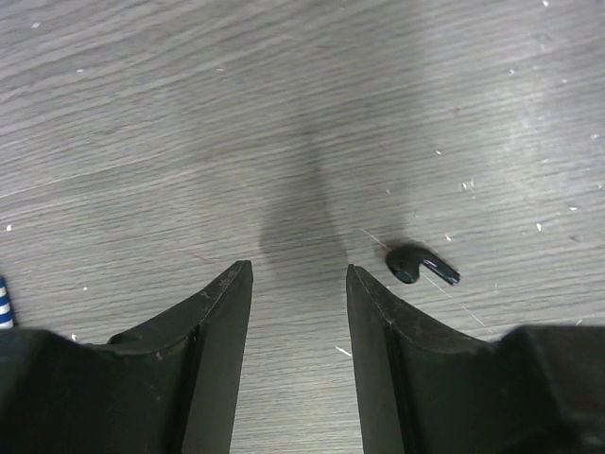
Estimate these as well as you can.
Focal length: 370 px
How far would the fingers have to move in a straight line to touch the small black earbud located at column 404, row 260 (millimetres)?

44

Is the striped cloth located at column 7, row 312 leftwards compared to the claw?

Yes.

Give the depth of the striped cloth located at column 7, row 312 relative to the camera. (in millimetres)

191

